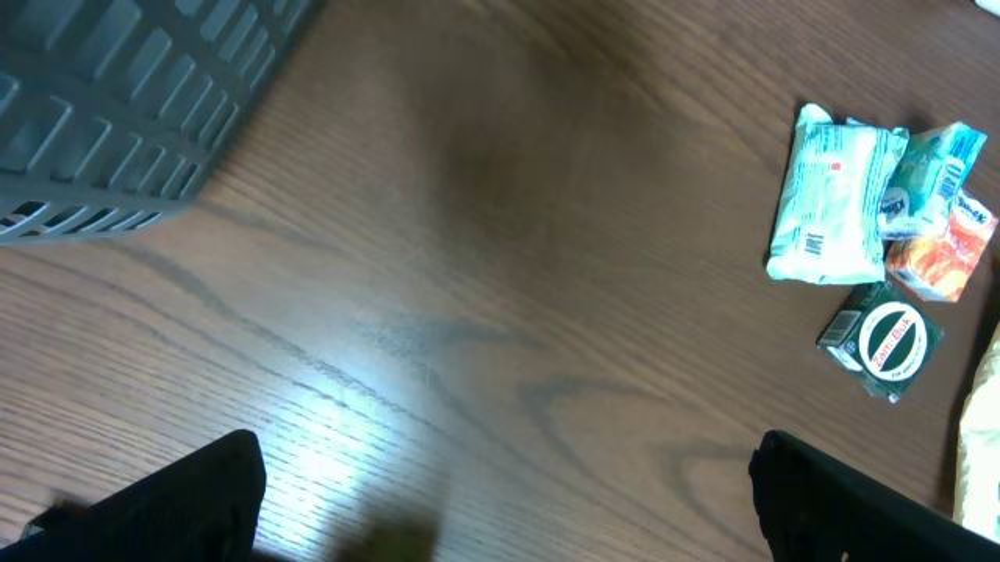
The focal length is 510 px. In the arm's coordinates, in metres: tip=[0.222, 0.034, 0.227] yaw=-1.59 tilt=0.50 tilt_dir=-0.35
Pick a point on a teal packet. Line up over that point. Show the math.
Teal packet: pixel (942, 150)
Spot straight below the gripper: (438, 337)
Gap right in the image ≈ 0.325 m
Gap up in the image ≈ 0.125 m
Image right, in the arm's axes = (cos(yaw), sin(yaw)) = (cos(-1.59), sin(-1.59)) = (-0.019, -1.000)
Image up, in the arm's axes = (-sin(yaw), cos(yaw)) = (1.000, -0.019)
Move = gap right · image right + gap up · image up = 0.325 · (-0.019, -1.000) + 0.125 · (1.000, -0.019) = (0.119, -0.327) m
Target = tip + move = (0.222, 0.034) + (0.119, -0.327) = (0.341, -0.293) m
Distance to move = √(0.119² + (-0.327)²) = 0.348 m
Lined up before moving (within 0.02 m)? 0.348 ≥ 0.02, so no
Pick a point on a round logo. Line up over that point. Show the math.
Round logo: pixel (894, 330)
Spot straight below the gripper: (438, 337)
Gap right in the image ≈ 0.319 m
Gap up in the image ≈ 0.005 m
Image right, in the arm's axes = (cos(yaw), sin(yaw)) = (cos(-1.59), sin(-1.59)) = (-0.019, -1.000)
Image up, in the arm's axes = (-sin(yaw), cos(yaw)) = (1.000, -0.019)
Move = gap right · image right + gap up · image up = 0.319 · (-0.019, -1.000) + 0.005 · (1.000, -0.019) = (-0.001, -0.319) m
Target = tip + move = (0.222, 0.034) + (-0.001, -0.319) = (0.221, -0.285) m
Distance to move = √((-0.001)² + (-0.319)²) = 0.319 m
Lined up before moving (within 0.02 m)? 0.319 ≥ 0.02, so no
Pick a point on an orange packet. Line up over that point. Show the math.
Orange packet: pixel (932, 263)
Spot straight below the gripper: (438, 337)
Gap right in the image ≈ 0.342 m
Gap up in the image ≈ 0.053 m
Image right, in the arm's axes = (cos(yaw), sin(yaw)) = (cos(-1.59), sin(-1.59)) = (-0.019, -1.000)
Image up, in the arm's axes = (-sin(yaw), cos(yaw)) = (1.000, -0.019)
Move = gap right · image right + gap up · image up = 0.342 · (-0.019, -1.000) + 0.053 · (1.000, -0.019) = (0.047, -0.343) m
Target = tip + move = (0.222, 0.034) + (0.047, -0.343) = (0.269, -0.309) m
Distance to move = √(0.047² + (-0.343)²) = 0.346 m
Lined up before moving (within 0.02 m)? 0.346 ≥ 0.02, so no
